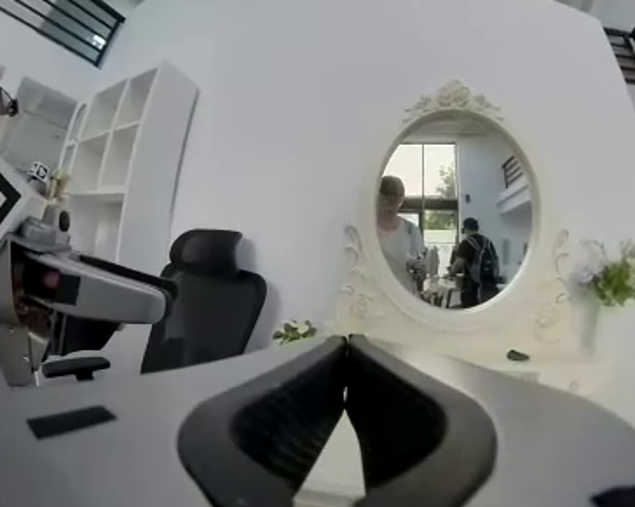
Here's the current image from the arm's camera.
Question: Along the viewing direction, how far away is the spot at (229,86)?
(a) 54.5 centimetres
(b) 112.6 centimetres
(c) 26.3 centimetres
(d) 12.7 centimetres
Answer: (b)

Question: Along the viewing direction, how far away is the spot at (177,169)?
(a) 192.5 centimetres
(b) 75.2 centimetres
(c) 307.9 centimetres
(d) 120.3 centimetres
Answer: (d)

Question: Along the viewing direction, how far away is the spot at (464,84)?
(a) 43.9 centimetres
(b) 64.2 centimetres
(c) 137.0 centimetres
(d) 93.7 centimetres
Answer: (b)

